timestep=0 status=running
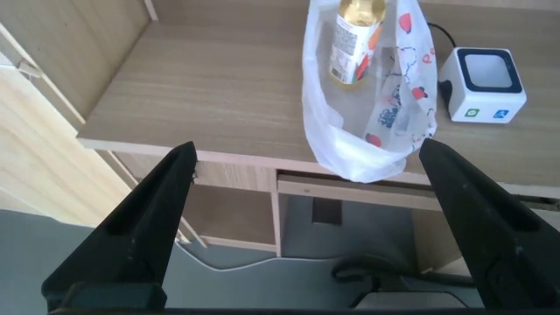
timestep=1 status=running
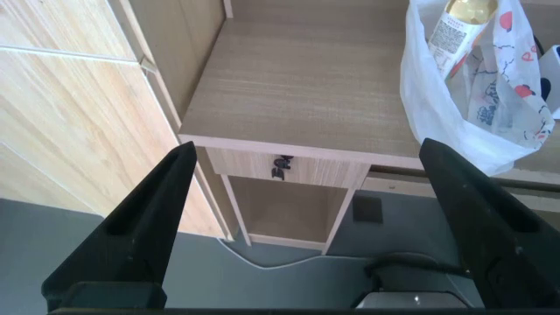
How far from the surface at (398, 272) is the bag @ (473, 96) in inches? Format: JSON {"estimate_in": 28.8}
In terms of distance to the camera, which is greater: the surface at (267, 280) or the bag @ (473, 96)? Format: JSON {"estimate": "surface at (267, 280)"}
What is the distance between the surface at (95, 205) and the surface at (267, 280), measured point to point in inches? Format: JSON {"estimate_in": 24.1}
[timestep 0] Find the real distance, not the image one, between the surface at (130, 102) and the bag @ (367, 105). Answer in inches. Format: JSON {"estimate_in": 15.6}
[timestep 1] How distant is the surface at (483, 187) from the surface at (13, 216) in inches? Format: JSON {"estimate_in": 59.9}
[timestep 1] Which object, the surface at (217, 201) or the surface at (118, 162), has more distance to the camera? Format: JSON {"estimate": "surface at (217, 201)"}
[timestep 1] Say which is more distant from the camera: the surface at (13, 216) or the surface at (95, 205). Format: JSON {"estimate": "surface at (13, 216)"}
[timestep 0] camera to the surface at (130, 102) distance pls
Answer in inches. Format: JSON {"estimate_in": 19.0}
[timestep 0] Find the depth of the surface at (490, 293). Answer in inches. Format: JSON {"estimate_in": 3.4}
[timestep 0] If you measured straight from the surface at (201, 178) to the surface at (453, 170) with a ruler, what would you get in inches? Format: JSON {"estimate_in": 18.7}
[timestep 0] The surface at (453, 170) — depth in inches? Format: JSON {"estimate_in": 4.2}
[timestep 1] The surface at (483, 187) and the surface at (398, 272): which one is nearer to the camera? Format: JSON {"estimate": "surface at (483, 187)"}
